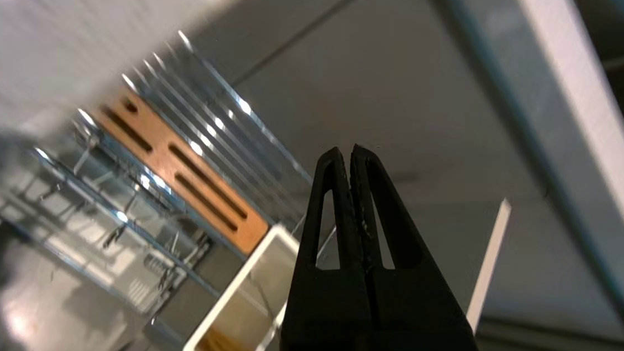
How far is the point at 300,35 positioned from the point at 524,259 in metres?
0.475

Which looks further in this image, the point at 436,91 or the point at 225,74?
the point at 225,74

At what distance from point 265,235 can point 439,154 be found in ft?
0.818

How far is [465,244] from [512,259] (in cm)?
30.3

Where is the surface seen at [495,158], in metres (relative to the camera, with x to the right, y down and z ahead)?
(0.221, -0.021, 0.430)

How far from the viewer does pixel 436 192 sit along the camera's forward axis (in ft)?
1.773

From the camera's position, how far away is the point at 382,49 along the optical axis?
393mm

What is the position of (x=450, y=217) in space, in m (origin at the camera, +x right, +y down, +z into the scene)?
(0.147, 0.045, 0.382)

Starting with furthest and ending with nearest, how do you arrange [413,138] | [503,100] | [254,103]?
[254,103]
[413,138]
[503,100]

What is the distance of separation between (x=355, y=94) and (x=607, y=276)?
432 mm

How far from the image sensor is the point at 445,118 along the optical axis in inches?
16.66

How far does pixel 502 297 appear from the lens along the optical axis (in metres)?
0.683

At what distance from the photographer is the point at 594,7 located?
0.634 m

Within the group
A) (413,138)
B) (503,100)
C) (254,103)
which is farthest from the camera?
(254,103)

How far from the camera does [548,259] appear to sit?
1.723 feet

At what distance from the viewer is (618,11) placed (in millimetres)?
621

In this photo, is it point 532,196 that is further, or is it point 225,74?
point 225,74

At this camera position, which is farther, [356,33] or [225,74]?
[225,74]

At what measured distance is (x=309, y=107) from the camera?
542mm

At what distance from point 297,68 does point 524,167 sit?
0.310 meters

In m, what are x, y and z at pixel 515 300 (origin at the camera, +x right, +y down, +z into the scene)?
(0.380, 0.235, 0.664)

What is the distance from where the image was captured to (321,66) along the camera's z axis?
1.517 feet

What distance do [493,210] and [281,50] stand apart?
321 mm
